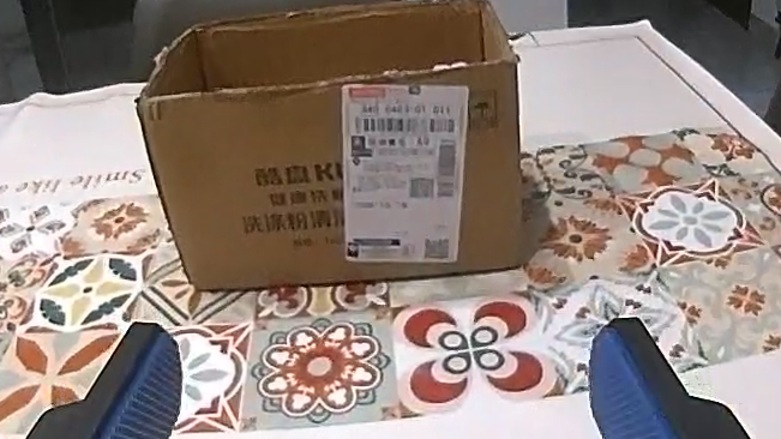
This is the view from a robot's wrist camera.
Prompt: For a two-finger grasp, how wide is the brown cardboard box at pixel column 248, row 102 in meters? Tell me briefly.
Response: Probably around 0.229 meters.

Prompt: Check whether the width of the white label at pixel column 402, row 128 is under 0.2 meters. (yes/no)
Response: Yes

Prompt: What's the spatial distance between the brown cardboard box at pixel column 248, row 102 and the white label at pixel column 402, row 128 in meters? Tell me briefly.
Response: About 0.092 meters apart.

